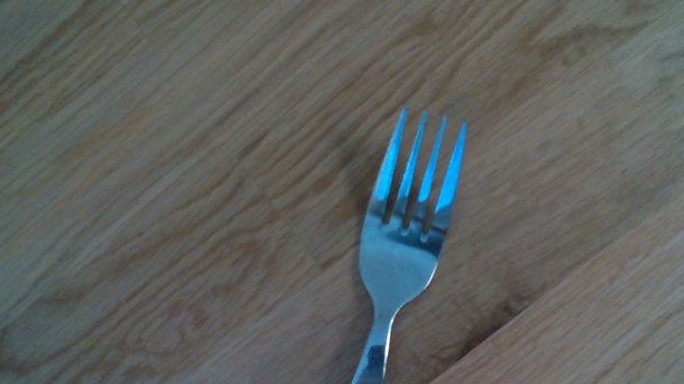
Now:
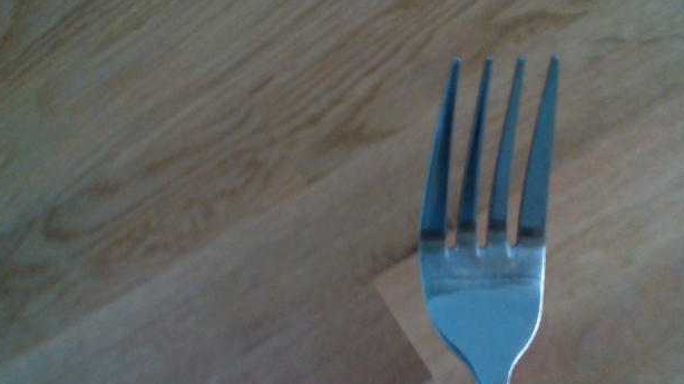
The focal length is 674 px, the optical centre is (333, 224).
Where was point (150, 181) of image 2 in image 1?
[123, 285]
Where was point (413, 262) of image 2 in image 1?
[469, 363]
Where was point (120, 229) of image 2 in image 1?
[90, 349]
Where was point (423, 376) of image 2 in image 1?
out of view
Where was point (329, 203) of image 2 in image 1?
[351, 293]
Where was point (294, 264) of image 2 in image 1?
[314, 375]
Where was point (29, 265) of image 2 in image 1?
out of view
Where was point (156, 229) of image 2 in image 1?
[135, 345]
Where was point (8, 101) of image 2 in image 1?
out of view
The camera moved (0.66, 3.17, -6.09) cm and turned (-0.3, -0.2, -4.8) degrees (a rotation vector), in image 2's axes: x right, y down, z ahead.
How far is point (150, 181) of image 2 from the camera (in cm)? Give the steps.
In image 1: (123, 285)
Lens distortion: small
Corrected for the turn = (123, 285) rotated by (0.3, 0.2, 4.8) degrees = (121, 264)
Shift in y = 264 - 181 = 83 px
Pixels from centre = 264 - 224 = 40 px
Depth = (focal length * move down - pixels from centre * move ahead) / shift = (674 * 3.17 - 40 * (-6.09)) / 83 = (2136.58 - (-243.6)) / 83 = 2380.18 / 83 = 28.7 cm
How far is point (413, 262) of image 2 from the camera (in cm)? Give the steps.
In image 1: (469, 363)
Lens distortion: small
Corrected for the turn = (469, 363) rotated by (0.3, 0.2, 4.8) degrees = (459, 370)
Shift in y = 370 - 262 = 108 px
Pixels from centre = 370 - 224 = 146 px
Depth = (focal length * move down - pixels from centre * move ahead) / shift = (674 * 3.17 - 146 * (-6.09)) / 108 = (2136.58 - (-889.14)) / 108 = 3025.72 / 108 = 28.0 cm
